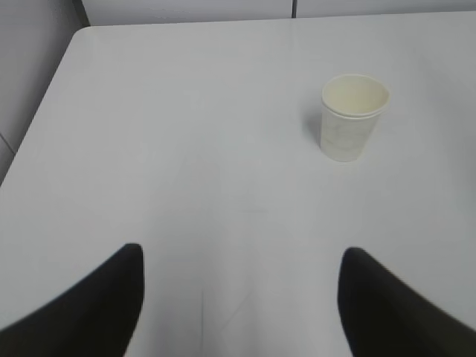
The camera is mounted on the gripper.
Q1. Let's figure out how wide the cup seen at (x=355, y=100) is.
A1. roughly 0.063 metres

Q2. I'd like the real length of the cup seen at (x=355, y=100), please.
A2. roughly 0.101 metres

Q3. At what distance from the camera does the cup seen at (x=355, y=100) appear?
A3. roughly 0.451 metres

